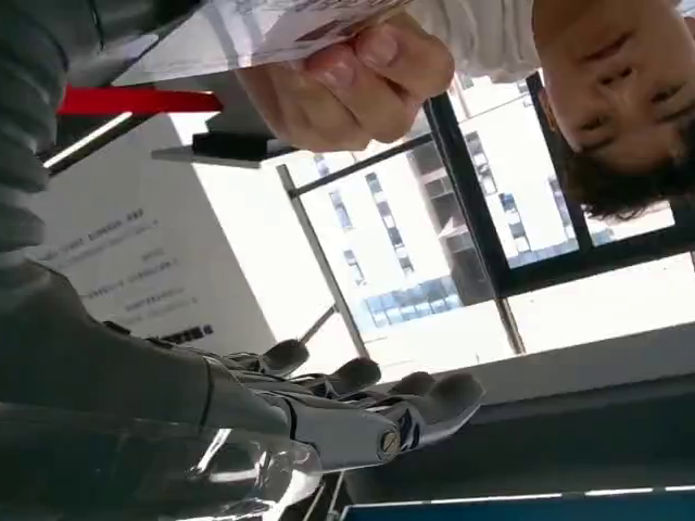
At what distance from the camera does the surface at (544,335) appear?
The surface at (544,335) sits about 361 cm away.
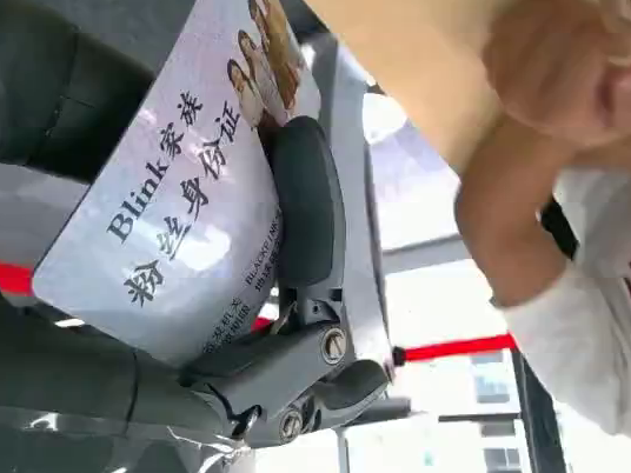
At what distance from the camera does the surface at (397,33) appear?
The surface at (397,33) sits about 35 cm away.
